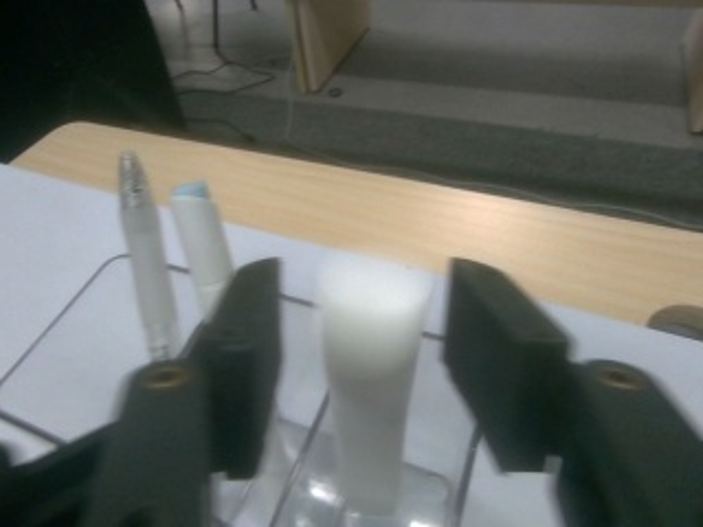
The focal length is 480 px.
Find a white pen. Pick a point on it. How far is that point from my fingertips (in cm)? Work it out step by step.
Where the fingertips would meet: at (359, 300), depth ≈ 11.2 cm
White pen: at (194, 211), depth ≈ 12.8 cm
Forward = object depth - fingertip depth = 12.8 - 11.2 = 1.6 cm
Right of the fingertips ≈ -4.3 cm
Down from the fingertips ≈ -2.3 cm
Distance = √(forward² + right² + down²) = √(1.6² + (-4.3)² + (-2.3)²) = 5.1 cm
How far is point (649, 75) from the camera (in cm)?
153.8
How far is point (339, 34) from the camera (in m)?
1.741
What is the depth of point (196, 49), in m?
2.051
